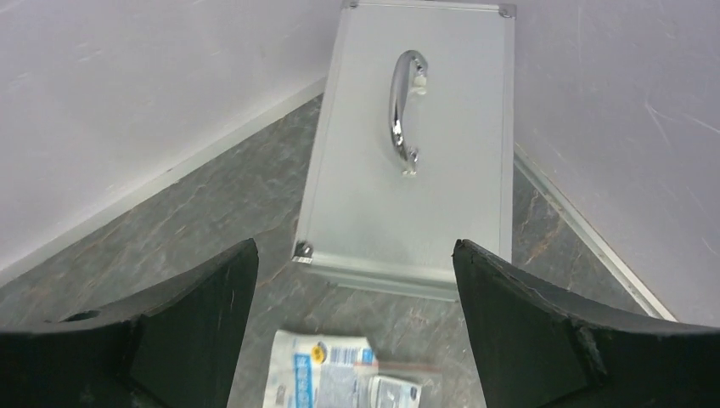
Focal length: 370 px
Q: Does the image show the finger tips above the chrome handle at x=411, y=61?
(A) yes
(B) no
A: B
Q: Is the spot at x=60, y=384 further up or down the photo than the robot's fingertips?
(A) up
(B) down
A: B
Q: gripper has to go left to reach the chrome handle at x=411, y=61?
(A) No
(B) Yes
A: A
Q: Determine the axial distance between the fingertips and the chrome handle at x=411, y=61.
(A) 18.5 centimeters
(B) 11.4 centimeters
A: A
